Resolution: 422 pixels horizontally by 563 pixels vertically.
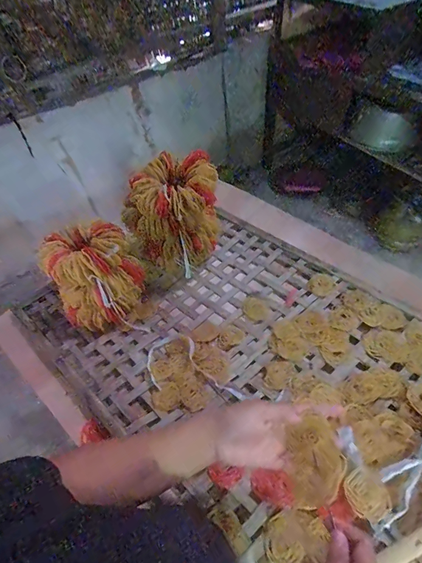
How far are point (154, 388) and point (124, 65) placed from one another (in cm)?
131.6

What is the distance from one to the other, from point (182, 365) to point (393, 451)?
39.1 cm

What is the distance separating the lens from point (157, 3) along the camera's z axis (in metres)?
1.337

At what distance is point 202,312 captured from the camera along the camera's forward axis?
0.785m

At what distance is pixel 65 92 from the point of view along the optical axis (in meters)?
1.417

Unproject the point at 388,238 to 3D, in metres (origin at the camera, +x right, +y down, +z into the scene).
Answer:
(0.879, -0.215, 1.673)

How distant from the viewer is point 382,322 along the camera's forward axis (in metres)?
0.705

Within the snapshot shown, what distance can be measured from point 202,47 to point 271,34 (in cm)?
35.7

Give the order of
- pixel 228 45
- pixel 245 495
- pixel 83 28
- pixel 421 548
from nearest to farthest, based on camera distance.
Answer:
pixel 421 548, pixel 245 495, pixel 83 28, pixel 228 45

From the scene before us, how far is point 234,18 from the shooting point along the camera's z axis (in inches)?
59.17

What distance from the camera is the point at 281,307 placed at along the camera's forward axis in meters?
0.764

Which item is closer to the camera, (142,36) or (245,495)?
(245,495)

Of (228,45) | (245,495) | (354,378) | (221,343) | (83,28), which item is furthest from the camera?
(228,45)

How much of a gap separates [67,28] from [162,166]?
2.829 ft

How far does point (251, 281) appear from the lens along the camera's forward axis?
0.823 meters

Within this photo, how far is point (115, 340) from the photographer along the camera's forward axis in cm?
74.4

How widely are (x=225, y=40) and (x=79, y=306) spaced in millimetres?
1478

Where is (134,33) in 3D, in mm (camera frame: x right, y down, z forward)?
(-309, -999, 1361)

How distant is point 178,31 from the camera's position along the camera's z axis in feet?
4.770

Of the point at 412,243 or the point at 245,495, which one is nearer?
the point at 245,495

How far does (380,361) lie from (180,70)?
1514mm

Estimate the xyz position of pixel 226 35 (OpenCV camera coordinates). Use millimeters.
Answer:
(71, -1123, 1545)

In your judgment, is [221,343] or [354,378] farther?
[221,343]
